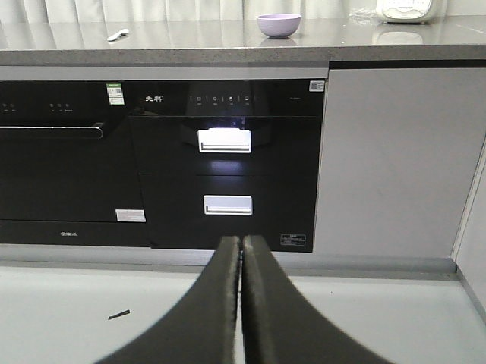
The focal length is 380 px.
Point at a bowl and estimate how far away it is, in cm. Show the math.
Location: (276, 26)
Edges: (259, 25), (298, 25)
Size in pixels = 298 - 259 = 39 px
Actual size ~ 11.2 cm
Distance from the camera = focal length * actual size / size in pixels = 380 * 11.2 / 39 = 109.1 cm
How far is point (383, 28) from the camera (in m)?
1.245
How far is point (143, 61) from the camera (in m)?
1.055
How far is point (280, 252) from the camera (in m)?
1.363
